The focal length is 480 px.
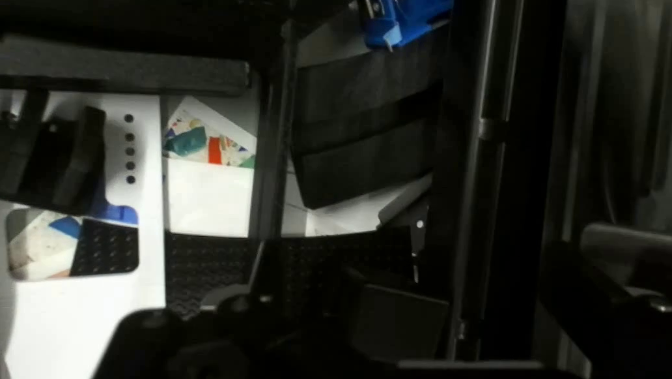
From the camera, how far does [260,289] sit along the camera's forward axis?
0.125 meters

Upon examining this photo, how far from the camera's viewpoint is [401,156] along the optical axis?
23.7 cm

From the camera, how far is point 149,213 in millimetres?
209

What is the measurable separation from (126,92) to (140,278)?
80mm

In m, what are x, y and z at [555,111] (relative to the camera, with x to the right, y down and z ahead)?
(0.091, -0.032, 0.201)

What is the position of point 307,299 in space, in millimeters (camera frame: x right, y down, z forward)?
(-14, 55, 240)

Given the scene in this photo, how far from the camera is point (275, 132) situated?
200 millimetres

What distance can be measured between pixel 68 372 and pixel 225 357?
0.119m

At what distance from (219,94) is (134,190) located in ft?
0.185

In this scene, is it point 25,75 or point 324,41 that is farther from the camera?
point 324,41

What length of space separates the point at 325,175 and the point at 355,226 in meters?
0.037

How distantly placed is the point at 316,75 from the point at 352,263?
9.5cm

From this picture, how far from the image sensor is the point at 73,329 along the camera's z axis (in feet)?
0.642

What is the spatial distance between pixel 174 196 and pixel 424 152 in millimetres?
123

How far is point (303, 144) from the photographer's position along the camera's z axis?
8.64 inches

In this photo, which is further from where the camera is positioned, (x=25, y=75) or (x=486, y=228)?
(x=486, y=228)

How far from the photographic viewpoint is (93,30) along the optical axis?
0.173m

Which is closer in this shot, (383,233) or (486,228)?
(486,228)

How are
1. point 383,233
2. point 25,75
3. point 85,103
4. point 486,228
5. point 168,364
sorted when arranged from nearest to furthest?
1. point 168,364
2. point 25,75
3. point 85,103
4. point 486,228
5. point 383,233

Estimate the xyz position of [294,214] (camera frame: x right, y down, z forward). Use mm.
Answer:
(-20, 12, 235)

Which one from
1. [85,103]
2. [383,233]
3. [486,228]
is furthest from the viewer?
[383,233]

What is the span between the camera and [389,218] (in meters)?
0.251

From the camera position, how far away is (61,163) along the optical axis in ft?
0.609
